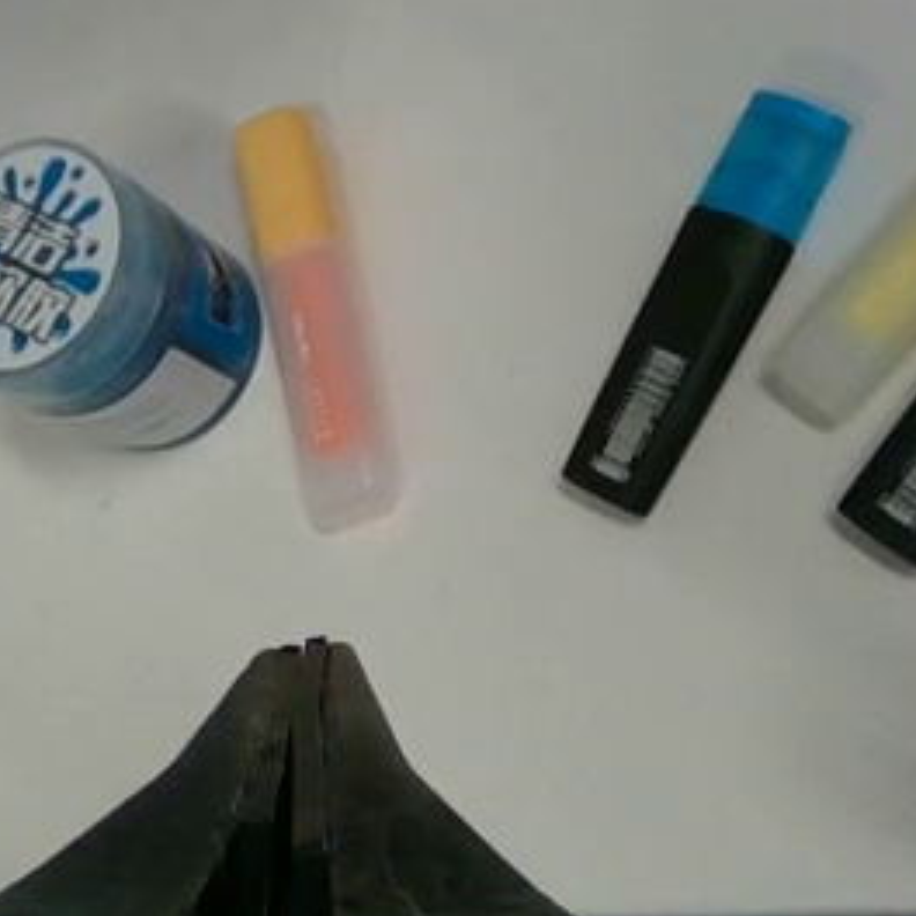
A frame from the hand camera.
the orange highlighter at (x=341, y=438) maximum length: 11 cm
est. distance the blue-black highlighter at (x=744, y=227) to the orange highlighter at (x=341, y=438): 11 cm
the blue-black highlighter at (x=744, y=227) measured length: 10 cm
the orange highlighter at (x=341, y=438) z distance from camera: 35 cm
